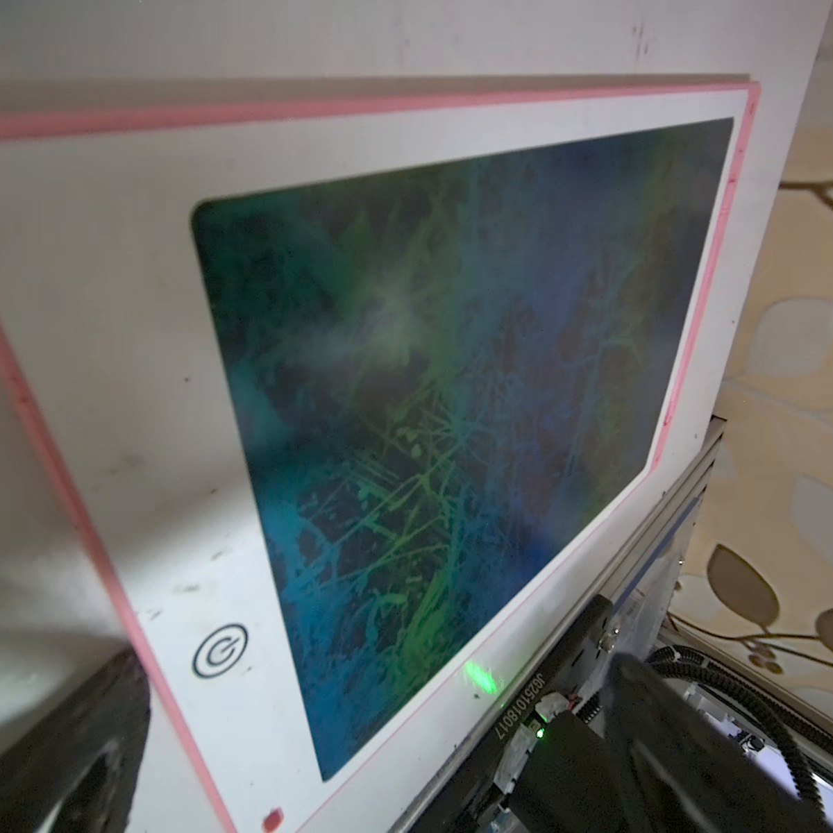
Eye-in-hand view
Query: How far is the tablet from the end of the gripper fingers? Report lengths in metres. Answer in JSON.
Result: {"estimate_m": 0.069}
